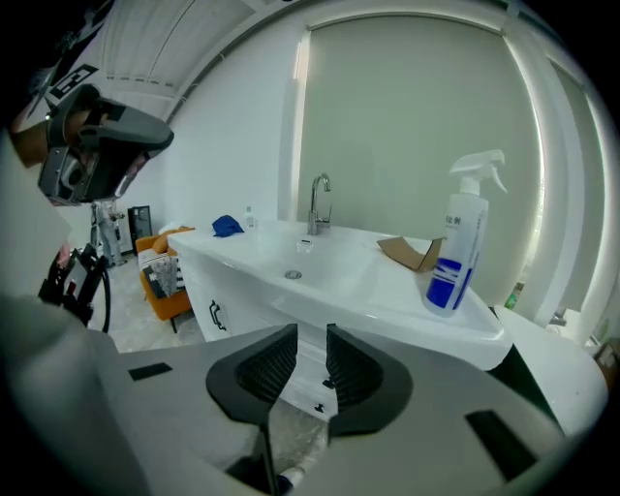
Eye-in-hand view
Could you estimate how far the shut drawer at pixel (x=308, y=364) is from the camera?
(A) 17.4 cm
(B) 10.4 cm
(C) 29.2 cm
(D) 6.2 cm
C
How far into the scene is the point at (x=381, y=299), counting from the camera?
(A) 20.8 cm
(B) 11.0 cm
A
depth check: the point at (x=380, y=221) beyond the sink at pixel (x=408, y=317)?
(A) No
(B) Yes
B
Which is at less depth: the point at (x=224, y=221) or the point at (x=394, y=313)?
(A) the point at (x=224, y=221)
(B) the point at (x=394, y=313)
B
